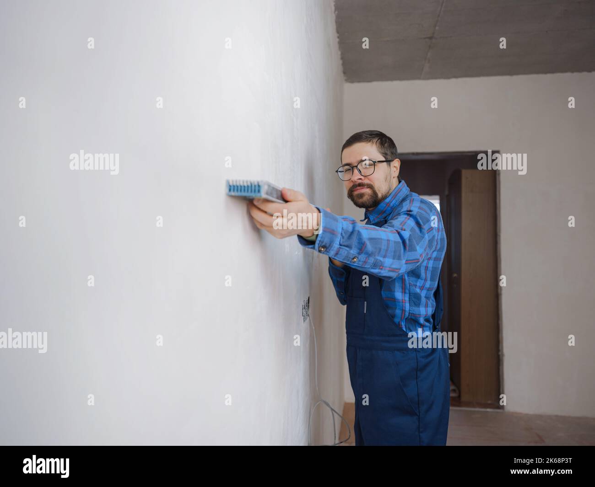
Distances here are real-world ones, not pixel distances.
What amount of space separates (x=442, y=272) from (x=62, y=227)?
17.4 feet

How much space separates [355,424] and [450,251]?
302cm

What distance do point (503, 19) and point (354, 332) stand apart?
232 centimetres

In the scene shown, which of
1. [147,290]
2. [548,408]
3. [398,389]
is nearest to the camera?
[147,290]

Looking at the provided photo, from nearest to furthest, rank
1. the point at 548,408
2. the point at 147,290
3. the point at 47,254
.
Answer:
1. the point at 47,254
2. the point at 147,290
3. the point at 548,408

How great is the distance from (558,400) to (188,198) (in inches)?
151

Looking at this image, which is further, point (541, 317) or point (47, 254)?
point (541, 317)

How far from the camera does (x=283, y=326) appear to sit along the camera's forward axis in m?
1.08

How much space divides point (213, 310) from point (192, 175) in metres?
0.20

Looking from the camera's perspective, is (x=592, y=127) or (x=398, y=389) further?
(x=592, y=127)

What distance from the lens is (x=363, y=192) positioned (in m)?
1.44

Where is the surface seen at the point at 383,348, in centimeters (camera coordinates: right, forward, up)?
(29, 140, -36)

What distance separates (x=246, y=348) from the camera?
76 centimetres

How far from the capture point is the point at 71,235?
0.36 metres

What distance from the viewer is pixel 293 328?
4.03 feet

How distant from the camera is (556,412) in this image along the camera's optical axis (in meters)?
3.34

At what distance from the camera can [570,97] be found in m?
3.41

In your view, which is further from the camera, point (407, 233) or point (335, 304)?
point (335, 304)

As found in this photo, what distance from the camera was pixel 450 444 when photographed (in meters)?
2.76

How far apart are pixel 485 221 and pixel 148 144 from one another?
12.0 ft

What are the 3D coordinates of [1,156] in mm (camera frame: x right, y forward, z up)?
(-234, 327, 69)

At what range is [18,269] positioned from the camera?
33 centimetres

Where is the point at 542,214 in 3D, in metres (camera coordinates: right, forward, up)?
(2.03, 3.43, 0.24)
